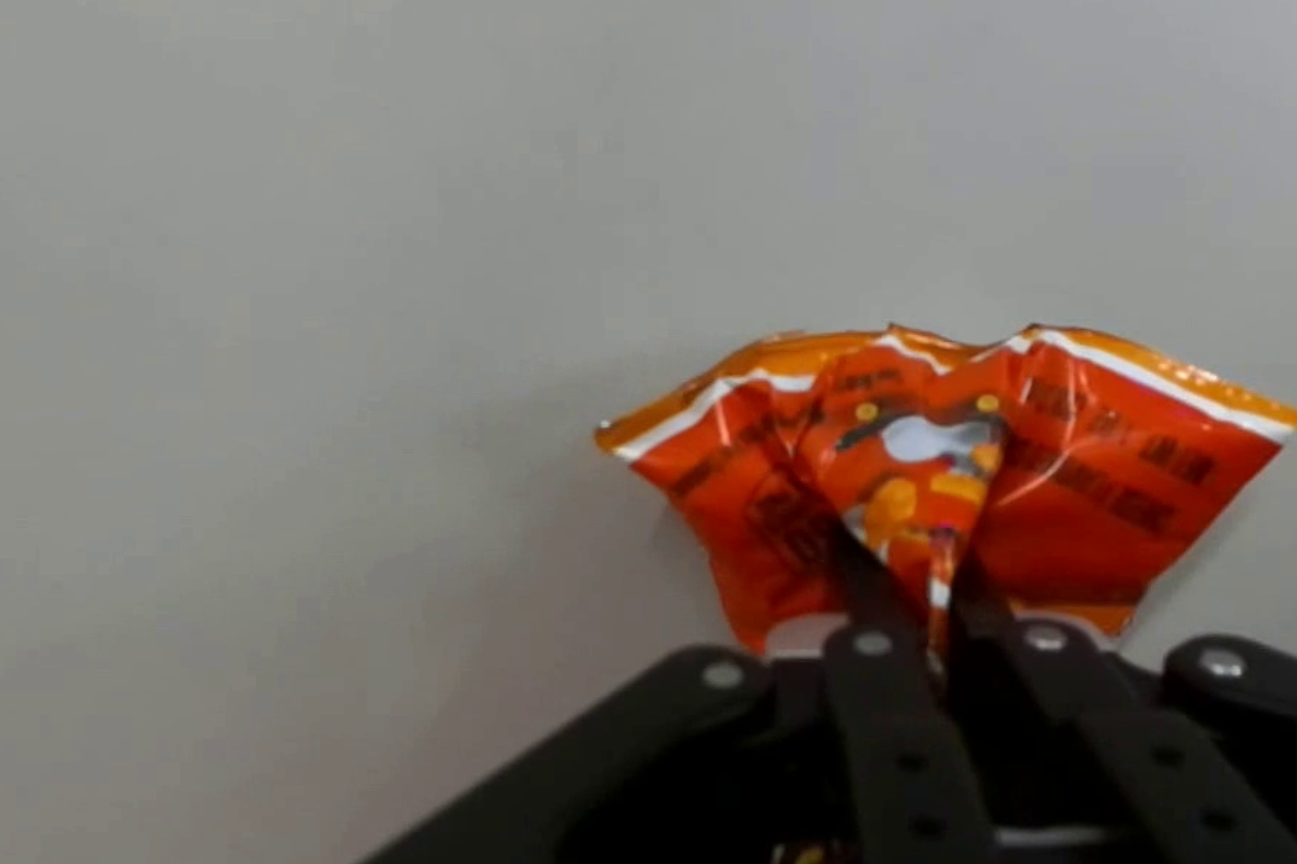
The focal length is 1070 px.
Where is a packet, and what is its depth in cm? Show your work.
Pixel: (1120, 478)
Edges: (665, 498), (1261, 470)
Apparent size = √((1261 − 665)² + (498 − 470)²) = 597 px
Physical size ≈ 8.6 cm
Depth = focal length × physical size / apparent size = 1070 × 8.6 / 597 = 15.4 cm
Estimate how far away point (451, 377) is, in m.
0.20
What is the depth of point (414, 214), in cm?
18.6
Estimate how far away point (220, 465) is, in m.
0.20
